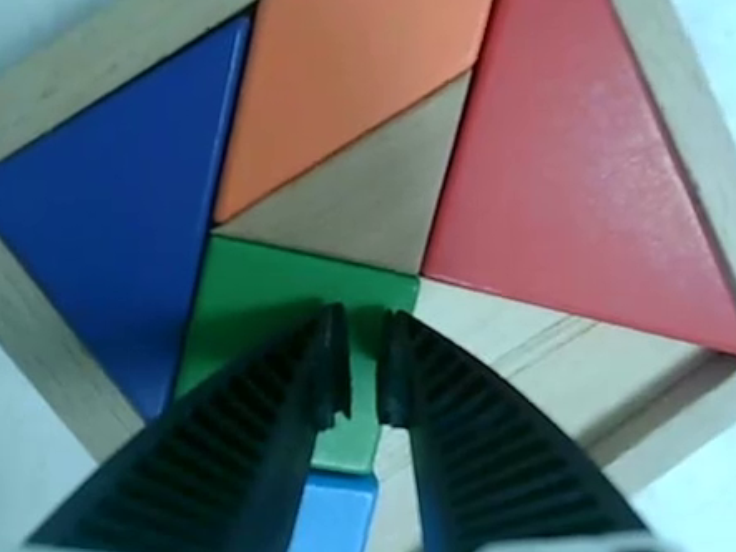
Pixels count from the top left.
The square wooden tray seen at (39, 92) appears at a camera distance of 4.3 inches.
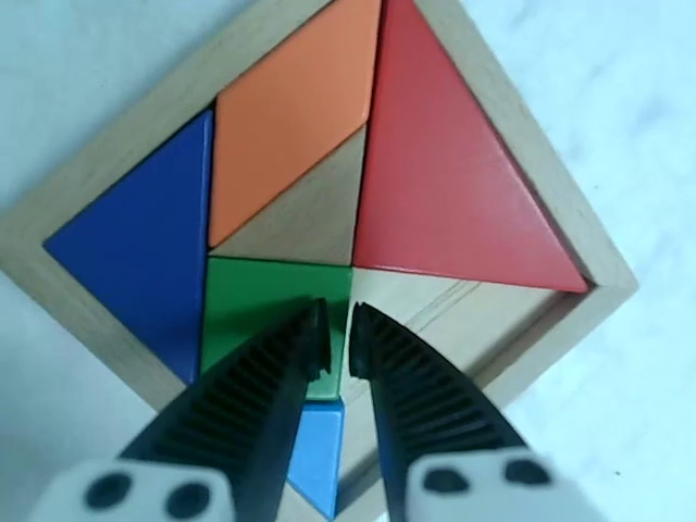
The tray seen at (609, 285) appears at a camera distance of 5.5 inches.
